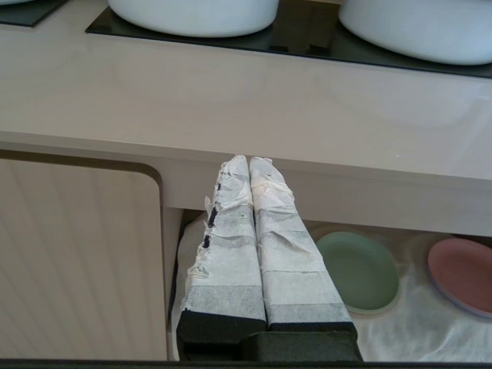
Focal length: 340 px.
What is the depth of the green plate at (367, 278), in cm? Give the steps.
Actual size ≈ 19.5 cm
Endpoints: (344, 231), (383, 310)
Size in pixels = √((383 - 344)² + (310 - 231)²) = 88 px
Depth = focal length × actual size / size in pixels = 340 × 19.5 / 88 = 75.3 cm
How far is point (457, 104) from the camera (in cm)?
49.6
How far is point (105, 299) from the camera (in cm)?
56.6
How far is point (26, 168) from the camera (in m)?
0.373
